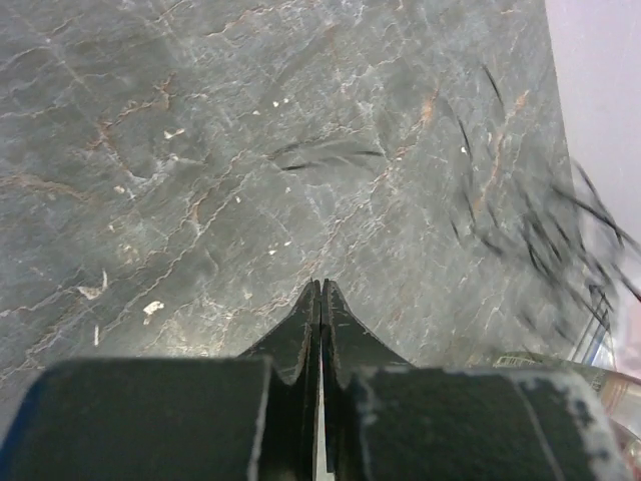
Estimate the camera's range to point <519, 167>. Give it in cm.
It's about 39.5 cm away.

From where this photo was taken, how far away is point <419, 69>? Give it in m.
That's 0.283 m.

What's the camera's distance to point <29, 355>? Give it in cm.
14.0 cm from the camera.

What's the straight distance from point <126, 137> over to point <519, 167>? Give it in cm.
Close to 36.5 cm.

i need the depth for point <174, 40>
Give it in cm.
Around 17.0 cm.

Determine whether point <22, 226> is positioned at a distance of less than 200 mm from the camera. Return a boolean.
true

